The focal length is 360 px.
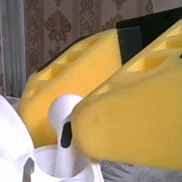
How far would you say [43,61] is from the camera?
86.2 centimetres

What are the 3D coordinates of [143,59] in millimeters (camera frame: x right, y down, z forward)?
(16, -9, 114)

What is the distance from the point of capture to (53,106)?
4.52 inches

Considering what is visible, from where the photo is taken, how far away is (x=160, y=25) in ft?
0.55

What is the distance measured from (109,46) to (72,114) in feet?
0.19

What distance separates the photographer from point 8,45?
2.824 feet

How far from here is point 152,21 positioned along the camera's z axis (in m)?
0.17

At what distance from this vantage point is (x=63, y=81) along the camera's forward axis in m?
0.14

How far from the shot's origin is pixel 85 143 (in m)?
0.10

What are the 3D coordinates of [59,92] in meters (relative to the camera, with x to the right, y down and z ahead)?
(-0.012, 0.001, 0.135)

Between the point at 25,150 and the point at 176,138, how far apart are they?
42mm

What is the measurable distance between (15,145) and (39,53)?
777 mm

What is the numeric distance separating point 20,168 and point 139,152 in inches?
1.38

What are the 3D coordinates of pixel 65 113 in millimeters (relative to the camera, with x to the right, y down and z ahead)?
(-8, 7, 112)

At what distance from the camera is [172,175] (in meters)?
0.53

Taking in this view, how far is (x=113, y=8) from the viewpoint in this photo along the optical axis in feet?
2.45
